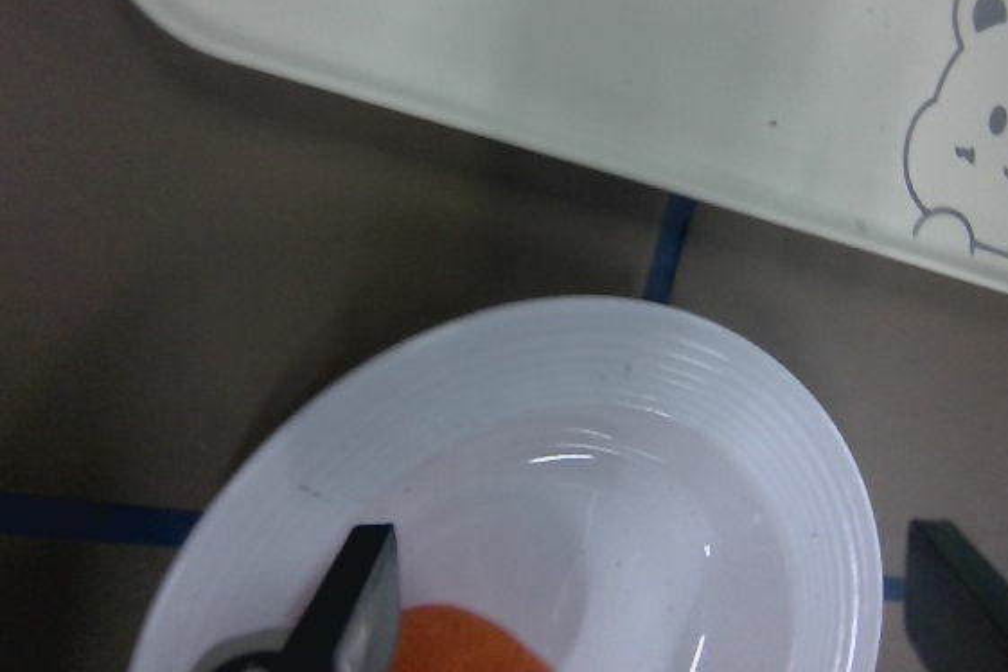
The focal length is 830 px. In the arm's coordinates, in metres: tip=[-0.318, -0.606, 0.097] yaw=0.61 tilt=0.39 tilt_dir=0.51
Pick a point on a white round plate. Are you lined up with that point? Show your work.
White round plate: pixel (608, 478)
Spot straight below the gripper: (530, 424)
Gap right in the image ~ 0.028 m
Gap up in the image ~ -0.026 m
Image right, in the arm's axes = (cos(yaw), sin(yaw)) = (cos(0.61), sin(0.61)) = (0.820, 0.573)
Image up, in the arm's axes = (-sin(yaw), cos(yaw)) = (-0.573, 0.820)
Move = gap right * image right + gap up * image up = 0.028 * (0.820, 0.573) + (-0.026) * (-0.573, 0.820) = (0.038, -0.005) m
New position = tip + move = (-0.318, -0.606) + (0.038, -0.005) = (-0.280, -0.611) m
Distance to move = sqrt(0.038**2 + (-0.005)**2) = 0.038 m
Lined up (within 0.02 m)? 0.038 >= 0.02, so no
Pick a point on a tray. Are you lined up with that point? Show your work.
Tray: pixel (859, 29)
Spot straight below the gripper: (530, 424)
Gap right in the image ~ 0.123 m
Gap up in the image ~ 0.110 m
Image right, in the arm's axes = (cos(yaw), sin(yaw)) = (cos(0.61), sin(0.61)) = (0.820, 0.573)
Image up, in the arm's axes = (-sin(yaw), cos(yaw)) = (-0.573, 0.820)
Move = gap right * image right + gap up * image up = 0.123 * (0.820, 0.573) + 0.110 * (-0.573, 0.820) = (0.038, 0.161) m
New position = tip + move = (-0.318, -0.606) + (0.038, 0.161) = (-0.280, -0.445) m
Distance to move = sqrt(0.038**2 + 0.161**2) = 0.165 m
Lined up (within 0.02 m)? 0.165 >= 0.02, so no
